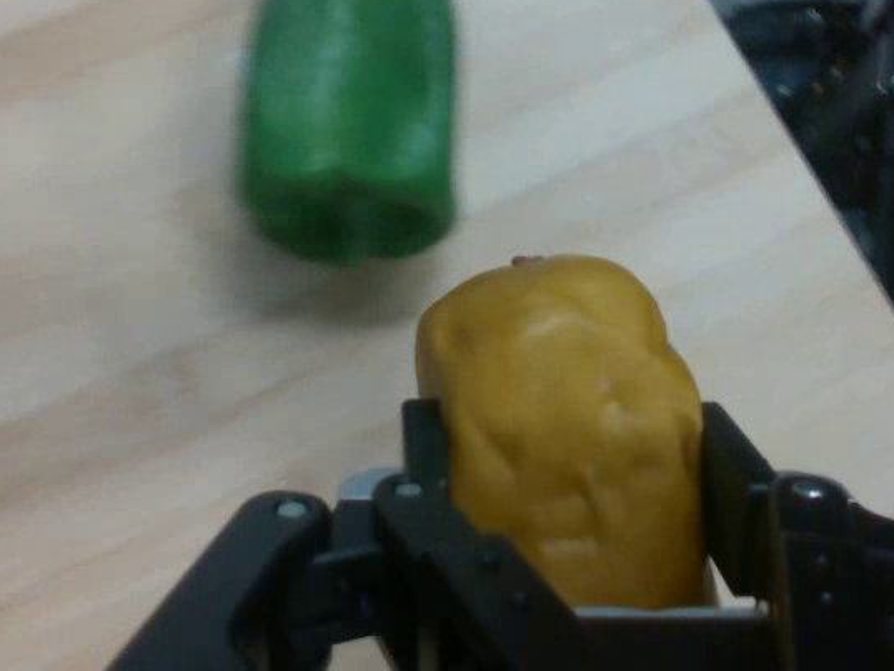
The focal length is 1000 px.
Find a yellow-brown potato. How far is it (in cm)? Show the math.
Pixel: (570, 428)
Edge pixels: (450, 436), (701, 430)
Span in the image = sqrt((701 - 450)**2 + (436 - 430)**2) = 251 px
Actual span ~ 4.1 cm
Depth = focal length * actual span / span in the image = 1000 * 4.1 / 251 = 16.3 cm
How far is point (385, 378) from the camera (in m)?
0.32
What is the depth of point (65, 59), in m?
0.34
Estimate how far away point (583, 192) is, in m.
0.34
